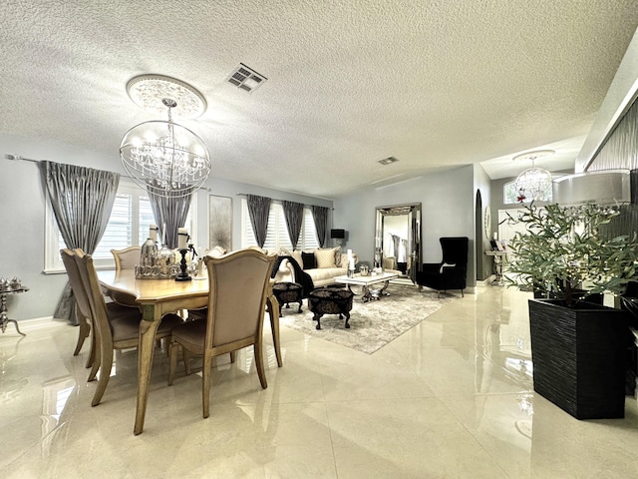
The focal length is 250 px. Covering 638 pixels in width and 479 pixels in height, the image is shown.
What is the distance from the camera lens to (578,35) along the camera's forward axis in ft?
6.10

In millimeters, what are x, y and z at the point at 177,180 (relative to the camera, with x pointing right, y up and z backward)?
(-1640, 689, -2893)

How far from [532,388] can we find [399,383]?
1.02 m

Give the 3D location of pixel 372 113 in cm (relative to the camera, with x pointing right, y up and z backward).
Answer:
(63, 148, -292)

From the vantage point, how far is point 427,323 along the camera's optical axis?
3.49m

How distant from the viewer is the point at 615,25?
69.7 inches

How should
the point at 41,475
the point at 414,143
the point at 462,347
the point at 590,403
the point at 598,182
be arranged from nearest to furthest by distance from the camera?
the point at 41,475 → the point at 590,403 → the point at 598,182 → the point at 462,347 → the point at 414,143

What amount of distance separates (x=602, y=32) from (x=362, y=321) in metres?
3.48

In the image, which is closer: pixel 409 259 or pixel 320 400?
pixel 320 400

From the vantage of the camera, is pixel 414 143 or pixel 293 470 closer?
pixel 293 470

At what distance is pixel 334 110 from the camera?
9.30 ft

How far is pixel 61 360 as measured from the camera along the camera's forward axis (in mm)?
2359

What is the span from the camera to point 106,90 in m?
2.32

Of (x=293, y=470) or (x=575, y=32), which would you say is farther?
(x=575, y=32)

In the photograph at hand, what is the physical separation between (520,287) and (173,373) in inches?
108

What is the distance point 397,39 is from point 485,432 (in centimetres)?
269

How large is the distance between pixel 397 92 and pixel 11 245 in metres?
4.96

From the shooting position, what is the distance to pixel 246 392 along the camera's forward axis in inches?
73.7

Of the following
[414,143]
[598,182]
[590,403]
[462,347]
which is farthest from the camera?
[414,143]

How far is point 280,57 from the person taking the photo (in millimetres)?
2000

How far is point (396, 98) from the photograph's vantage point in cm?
262

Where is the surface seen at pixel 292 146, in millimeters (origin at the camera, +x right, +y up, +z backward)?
(-408, 1439, -3842)

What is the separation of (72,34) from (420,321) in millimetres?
4466
